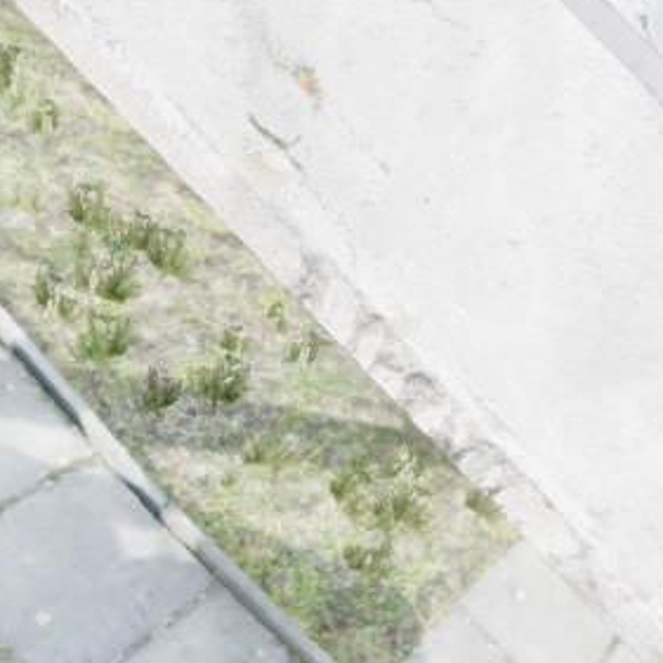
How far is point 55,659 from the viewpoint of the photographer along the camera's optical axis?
374cm

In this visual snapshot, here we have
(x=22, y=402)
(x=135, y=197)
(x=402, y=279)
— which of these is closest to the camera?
(x=22, y=402)

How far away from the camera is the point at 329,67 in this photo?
15.3 ft

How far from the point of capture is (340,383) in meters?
5.35

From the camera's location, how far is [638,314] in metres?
3.76

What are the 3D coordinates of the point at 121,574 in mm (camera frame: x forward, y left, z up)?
(4094, 1086, -1294)

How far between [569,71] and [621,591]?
3081 millimetres

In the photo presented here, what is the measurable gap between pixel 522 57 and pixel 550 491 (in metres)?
2.48

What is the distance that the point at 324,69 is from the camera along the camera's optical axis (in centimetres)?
471

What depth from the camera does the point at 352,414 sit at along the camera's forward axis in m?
5.21

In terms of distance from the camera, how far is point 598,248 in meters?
3.81

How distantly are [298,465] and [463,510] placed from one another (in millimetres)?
1161

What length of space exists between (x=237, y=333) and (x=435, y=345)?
1340 mm

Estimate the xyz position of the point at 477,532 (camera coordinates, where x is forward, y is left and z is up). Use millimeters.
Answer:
(4892, -976, -1347)

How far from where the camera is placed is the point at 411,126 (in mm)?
4396

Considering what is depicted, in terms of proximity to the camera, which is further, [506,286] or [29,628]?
[506,286]

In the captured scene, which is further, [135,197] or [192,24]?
[135,197]

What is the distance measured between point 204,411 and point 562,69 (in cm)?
279

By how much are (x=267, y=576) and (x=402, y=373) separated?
1684mm

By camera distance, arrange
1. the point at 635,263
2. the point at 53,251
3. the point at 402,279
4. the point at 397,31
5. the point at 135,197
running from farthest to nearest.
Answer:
the point at 135,197
the point at 53,251
the point at 402,279
the point at 397,31
the point at 635,263

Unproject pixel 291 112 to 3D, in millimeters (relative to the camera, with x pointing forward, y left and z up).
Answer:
(5024, 181, 1248)

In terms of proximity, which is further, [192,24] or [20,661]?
[192,24]

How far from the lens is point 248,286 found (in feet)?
18.5
